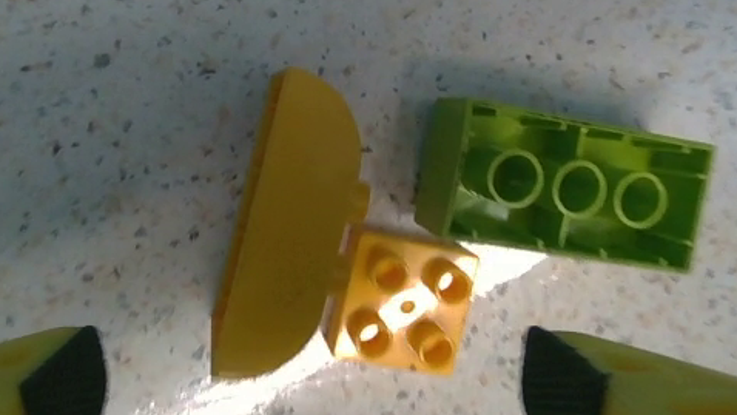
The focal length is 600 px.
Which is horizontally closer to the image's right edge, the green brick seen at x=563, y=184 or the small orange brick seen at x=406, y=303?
the green brick
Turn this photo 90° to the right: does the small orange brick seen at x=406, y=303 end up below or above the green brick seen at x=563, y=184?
above
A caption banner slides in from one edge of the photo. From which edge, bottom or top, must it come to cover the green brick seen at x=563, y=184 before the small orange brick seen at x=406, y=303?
top
